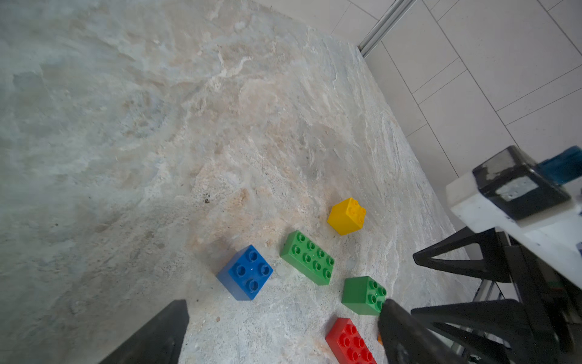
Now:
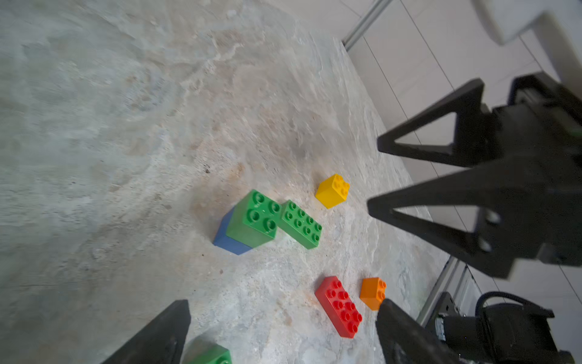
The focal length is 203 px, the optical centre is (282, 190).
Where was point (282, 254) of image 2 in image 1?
[289, 292]
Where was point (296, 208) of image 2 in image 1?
[305, 240]
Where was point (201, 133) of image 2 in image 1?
[201, 158]
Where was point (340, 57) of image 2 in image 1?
[355, 64]
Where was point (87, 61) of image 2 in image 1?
[82, 87]
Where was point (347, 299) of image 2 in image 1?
[363, 347]
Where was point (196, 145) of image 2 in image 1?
[195, 172]
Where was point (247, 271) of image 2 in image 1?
[248, 317]
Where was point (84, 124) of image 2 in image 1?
[73, 157]
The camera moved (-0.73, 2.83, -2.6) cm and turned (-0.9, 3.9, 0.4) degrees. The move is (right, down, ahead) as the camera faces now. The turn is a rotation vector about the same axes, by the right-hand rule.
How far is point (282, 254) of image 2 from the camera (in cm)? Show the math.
Same point in image 1: (289, 292)
Lens distortion: small, but non-square pixels can throw off triangulation
Depth by eye ≈ 25.0 cm
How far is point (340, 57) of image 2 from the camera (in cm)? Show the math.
Same point in image 1: (355, 64)
Lens distortion: small, but non-square pixels can throw off triangulation
Depth by eye ≈ 61.0 cm
